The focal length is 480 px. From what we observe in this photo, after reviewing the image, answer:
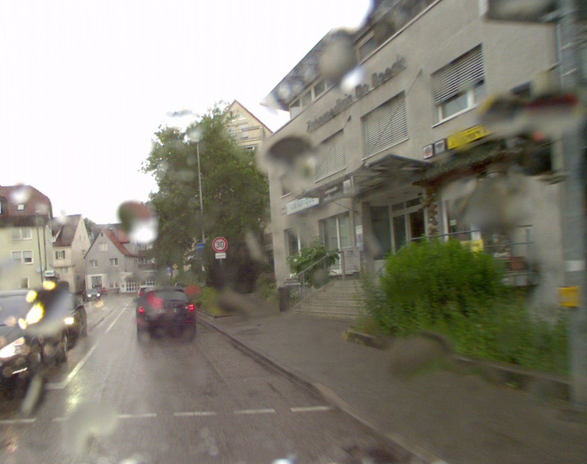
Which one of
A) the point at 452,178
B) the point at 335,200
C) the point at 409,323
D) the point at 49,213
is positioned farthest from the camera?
the point at 49,213

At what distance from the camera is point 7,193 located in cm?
5200

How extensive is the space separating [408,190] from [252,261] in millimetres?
11797

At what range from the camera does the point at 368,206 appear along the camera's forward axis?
18921mm

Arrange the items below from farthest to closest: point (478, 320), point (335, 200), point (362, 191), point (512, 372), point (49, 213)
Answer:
point (49, 213) → point (362, 191) → point (335, 200) → point (478, 320) → point (512, 372)

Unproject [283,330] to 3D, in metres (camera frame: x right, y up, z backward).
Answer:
(-0.36, -2.59, -13.02)

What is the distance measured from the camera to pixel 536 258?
499 inches

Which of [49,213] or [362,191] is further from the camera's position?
[49,213]

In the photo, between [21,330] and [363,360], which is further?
[363,360]

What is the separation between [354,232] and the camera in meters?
19.3

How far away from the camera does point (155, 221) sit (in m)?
32.8

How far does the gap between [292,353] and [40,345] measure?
4639 millimetres

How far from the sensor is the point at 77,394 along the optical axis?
251 inches

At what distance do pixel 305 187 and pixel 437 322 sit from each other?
14713 millimetres

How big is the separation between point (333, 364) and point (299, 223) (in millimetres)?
15332

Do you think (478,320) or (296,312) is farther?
(296,312)

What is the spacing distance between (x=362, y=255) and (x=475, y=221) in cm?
504

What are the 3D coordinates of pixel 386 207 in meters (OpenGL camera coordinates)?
(3.11, 0.82, -19.25)

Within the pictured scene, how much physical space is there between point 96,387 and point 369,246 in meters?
13.3

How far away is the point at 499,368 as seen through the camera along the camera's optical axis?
6596mm

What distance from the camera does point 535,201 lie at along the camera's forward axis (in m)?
12.8

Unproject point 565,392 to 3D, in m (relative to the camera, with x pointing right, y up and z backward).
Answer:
(2.68, -1.66, -5.64)

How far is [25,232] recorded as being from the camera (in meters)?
53.4
